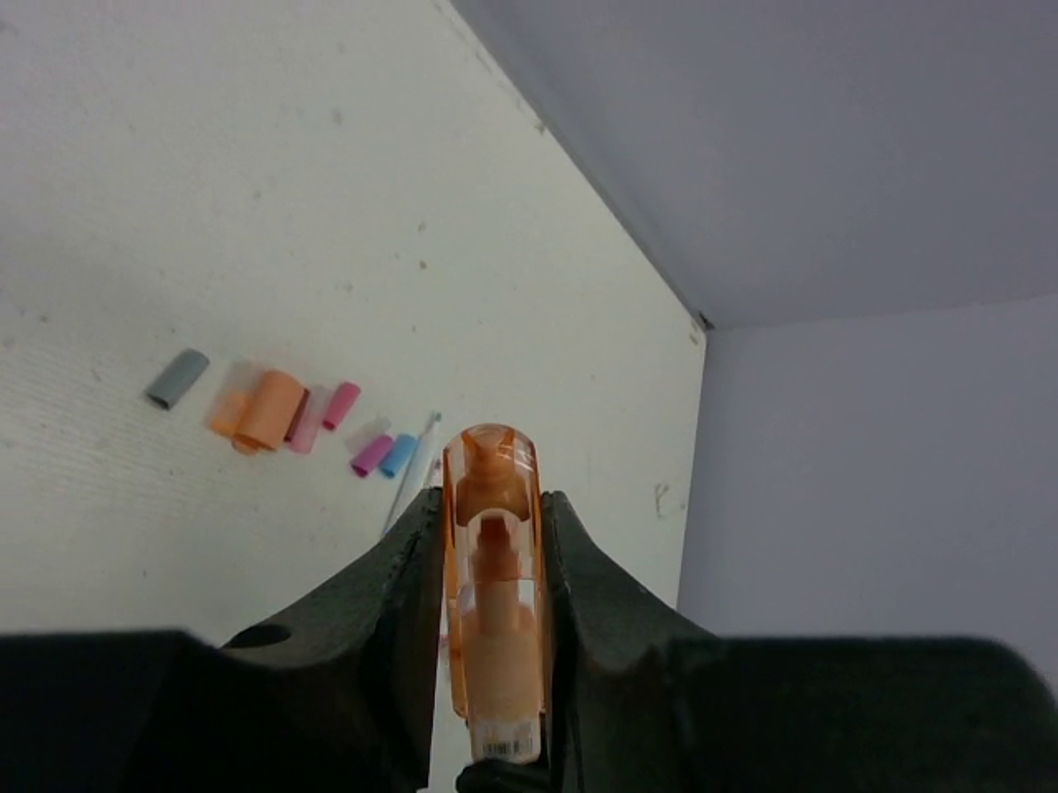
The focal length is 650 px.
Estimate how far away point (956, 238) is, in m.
0.693
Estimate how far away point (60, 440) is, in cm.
27.1
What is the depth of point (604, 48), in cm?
55.0
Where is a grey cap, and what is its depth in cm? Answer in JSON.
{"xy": [189, 364], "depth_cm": 31.1}
